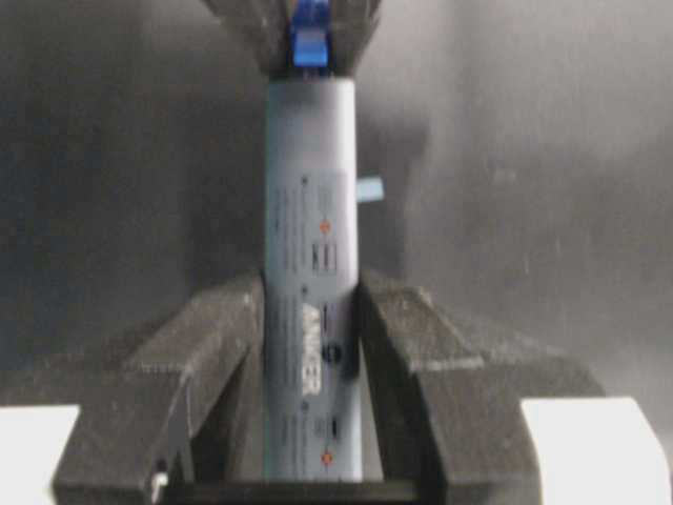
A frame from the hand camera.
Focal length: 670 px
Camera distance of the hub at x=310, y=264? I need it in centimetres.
14.9 cm.
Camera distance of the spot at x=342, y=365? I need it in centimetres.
14.7 cm.
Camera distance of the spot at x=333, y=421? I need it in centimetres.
14.5 cm.
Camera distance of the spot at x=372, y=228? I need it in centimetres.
21.1 cm.
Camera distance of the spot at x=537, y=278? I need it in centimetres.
21.5 cm.
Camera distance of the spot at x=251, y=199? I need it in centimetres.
20.7 cm.
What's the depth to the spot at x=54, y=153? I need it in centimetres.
20.6 cm.
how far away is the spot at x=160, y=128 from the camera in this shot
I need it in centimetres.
20.7 cm.
